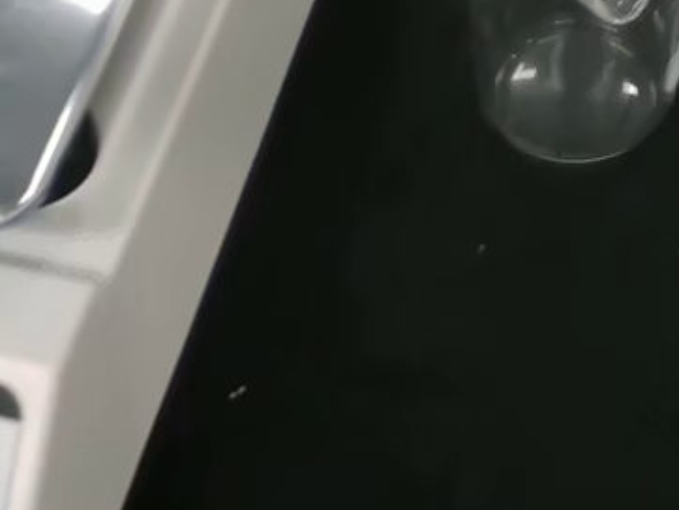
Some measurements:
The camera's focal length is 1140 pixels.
What's the distance from my viewpoint to the scale at (2, 124)? I need it in inches. Digits only.
=> 8.6
how far away is the spot at (383, 475) from the camera in this shot
I need it in inches. Digits only.
=> 9.9
Give me the depth of the spot at (250, 480). I need it in inches. Digits only.
=> 10.1
Is the spot at (271, 231) more than 8 inches from where the picture was taken? Write 1 for yes and 0 for no.
=> 1
depth from camera for the spot at (353, 224)
I need it in inches. Digits only.
=> 11.1
Less than 7 inches from the camera: is that where the spot at (381, 57) is? Write 1 for yes and 0 for no.
=> 0
Need depth of the spot at (340, 344) from the camera. I need it in inches. Digits only.
=> 10.5
